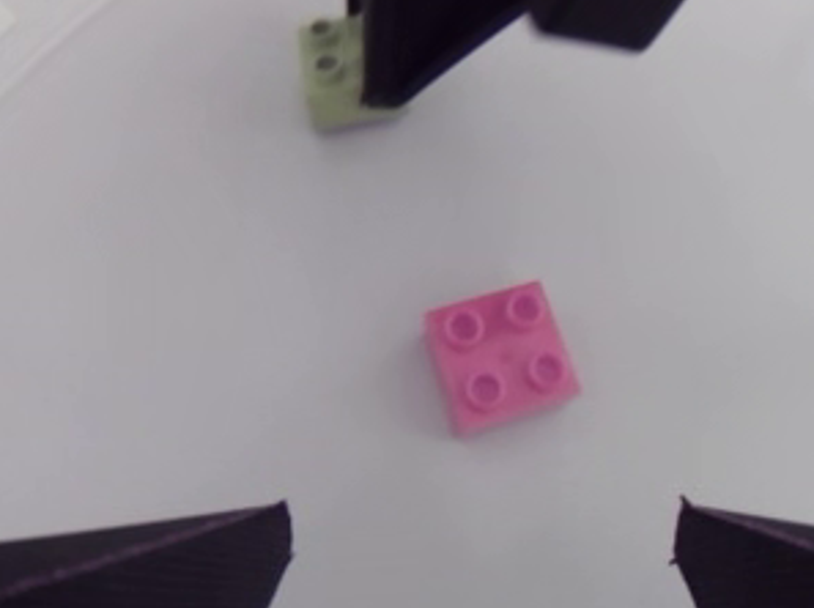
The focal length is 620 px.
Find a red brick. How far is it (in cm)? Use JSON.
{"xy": [505, 360], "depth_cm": 15.4}
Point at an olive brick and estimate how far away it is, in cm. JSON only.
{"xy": [338, 72], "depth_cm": 16.9}
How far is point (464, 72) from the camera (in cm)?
19.5
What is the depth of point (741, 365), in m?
0.18
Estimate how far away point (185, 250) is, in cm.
17.1
